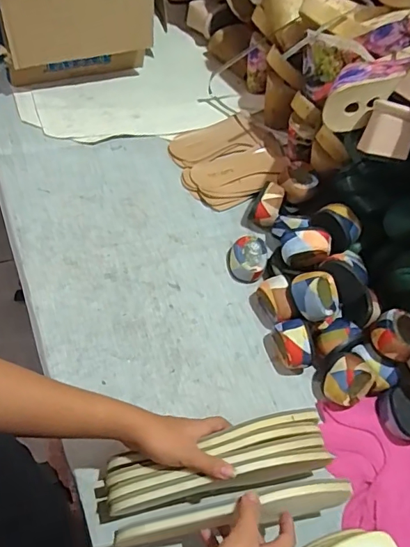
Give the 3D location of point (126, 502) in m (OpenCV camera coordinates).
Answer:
(-0.084, 0.237, 0.456)

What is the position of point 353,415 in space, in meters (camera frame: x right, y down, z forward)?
(0.180, 0.182, 0.609)

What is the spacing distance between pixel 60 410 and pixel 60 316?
205 millimetres

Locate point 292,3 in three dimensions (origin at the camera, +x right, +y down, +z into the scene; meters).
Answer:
(0.114, -0.381, 0.697)

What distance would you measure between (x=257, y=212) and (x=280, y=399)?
26.7 cm

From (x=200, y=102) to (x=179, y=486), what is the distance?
62.0 centimetres

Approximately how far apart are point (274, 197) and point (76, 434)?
437 millimetres

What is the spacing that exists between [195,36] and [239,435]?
73.9 centimetres

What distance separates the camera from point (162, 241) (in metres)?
0.680

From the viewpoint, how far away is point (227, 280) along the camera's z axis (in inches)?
26.62

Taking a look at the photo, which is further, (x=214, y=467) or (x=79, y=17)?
(x=79, y=17)

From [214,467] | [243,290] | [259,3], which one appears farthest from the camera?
[259,3]

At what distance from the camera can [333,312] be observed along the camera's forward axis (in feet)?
2.023

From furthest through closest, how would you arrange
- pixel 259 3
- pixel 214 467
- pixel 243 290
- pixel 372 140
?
pixel 259 3
pixel 243 290
pixel 372 140
pixel 214 467

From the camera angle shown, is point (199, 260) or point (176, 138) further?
point (176, 138)

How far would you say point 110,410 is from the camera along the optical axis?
430 millimetres

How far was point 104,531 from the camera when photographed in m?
0.483

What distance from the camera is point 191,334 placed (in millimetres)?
619

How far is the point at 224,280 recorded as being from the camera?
67.3 cm

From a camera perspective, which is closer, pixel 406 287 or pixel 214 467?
pixel 214 467

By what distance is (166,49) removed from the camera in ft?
2.859

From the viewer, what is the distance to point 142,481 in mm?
464

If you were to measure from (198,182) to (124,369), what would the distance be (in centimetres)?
32.6
